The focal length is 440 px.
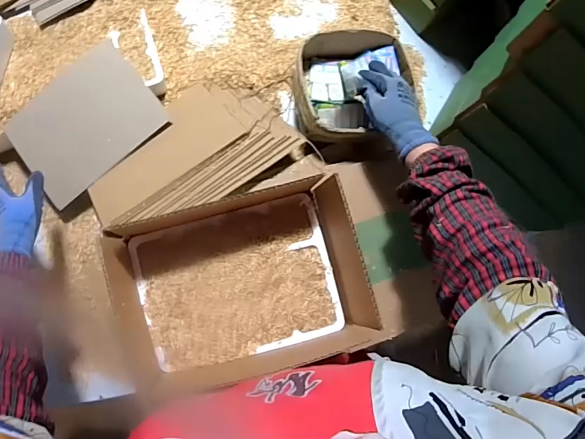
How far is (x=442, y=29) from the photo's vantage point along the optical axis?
2.479 ft

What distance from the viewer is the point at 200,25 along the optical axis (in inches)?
29.25

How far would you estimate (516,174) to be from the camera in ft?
1.865

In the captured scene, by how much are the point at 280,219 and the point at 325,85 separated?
0.271 meters

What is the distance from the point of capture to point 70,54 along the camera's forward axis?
0.629 metres

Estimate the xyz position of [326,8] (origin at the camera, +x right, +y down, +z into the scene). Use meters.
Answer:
(0.077, -0.412, 0.787)

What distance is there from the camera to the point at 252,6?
2.477 ft

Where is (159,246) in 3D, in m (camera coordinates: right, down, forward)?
(-0.166, 0.037, 0.529)

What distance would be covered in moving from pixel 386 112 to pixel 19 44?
24.76 inches

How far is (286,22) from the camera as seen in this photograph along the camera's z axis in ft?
2.530

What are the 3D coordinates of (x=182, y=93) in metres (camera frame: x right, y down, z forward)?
(-0.184, -0.211, 0.694)

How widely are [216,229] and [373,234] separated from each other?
257mm

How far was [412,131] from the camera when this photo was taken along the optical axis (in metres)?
0.533

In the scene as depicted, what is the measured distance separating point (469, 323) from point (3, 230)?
53.1cm

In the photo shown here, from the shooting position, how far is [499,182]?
0.618 m

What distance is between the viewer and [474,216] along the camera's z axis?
17.65 inches
